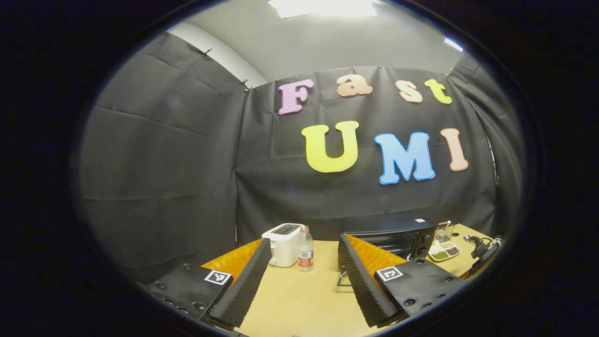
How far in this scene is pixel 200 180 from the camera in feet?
2.361

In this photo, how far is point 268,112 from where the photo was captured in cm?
108.7

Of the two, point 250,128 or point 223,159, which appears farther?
point 250,128

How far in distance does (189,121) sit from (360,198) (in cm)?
111.3

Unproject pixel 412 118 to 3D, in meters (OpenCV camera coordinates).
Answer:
(0.721, -0.386, 0.708)

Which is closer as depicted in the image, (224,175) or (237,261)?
(237,261)

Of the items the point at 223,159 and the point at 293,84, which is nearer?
the point at 223,159

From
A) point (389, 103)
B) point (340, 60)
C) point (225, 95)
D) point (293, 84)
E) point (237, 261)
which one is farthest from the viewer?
point (340, 60)

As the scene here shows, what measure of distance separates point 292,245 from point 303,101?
1060mm

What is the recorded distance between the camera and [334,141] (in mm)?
869

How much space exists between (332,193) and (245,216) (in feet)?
2.062

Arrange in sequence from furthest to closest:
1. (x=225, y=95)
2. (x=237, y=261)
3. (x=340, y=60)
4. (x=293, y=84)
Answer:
(x=340, y=60), (x=293, y=84), (x=225, y=95), (x=237, y=261)

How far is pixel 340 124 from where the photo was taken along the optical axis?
85.7cm

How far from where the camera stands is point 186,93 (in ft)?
2.021

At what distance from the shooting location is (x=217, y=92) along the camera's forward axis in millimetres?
879

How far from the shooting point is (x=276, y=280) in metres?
0.416

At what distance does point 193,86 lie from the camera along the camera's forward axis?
65.7cm

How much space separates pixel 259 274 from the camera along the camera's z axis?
93mm

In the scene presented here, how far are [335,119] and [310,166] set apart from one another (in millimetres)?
390

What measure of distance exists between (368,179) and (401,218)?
1.048 ft

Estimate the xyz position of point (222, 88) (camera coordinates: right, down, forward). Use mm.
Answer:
(-635, -765, 923)

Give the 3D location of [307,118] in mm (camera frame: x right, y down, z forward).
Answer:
(49, -408, 971)

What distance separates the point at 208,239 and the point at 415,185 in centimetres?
122.0
